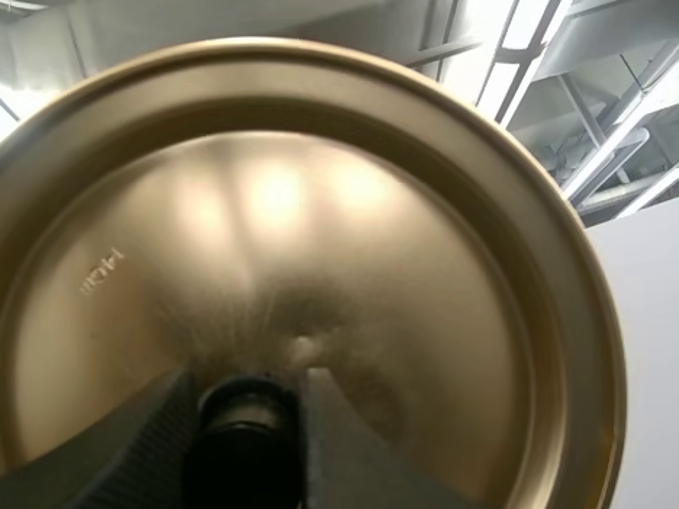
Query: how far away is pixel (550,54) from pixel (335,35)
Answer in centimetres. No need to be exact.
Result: 105 cm
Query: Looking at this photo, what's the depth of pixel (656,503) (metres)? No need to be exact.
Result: 0.44 m
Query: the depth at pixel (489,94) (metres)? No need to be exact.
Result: 2.37 m
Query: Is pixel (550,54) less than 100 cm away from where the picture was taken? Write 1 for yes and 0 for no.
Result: 0
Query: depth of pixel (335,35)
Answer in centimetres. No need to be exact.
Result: 201 cm
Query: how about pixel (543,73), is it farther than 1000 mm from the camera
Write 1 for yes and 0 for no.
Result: 1
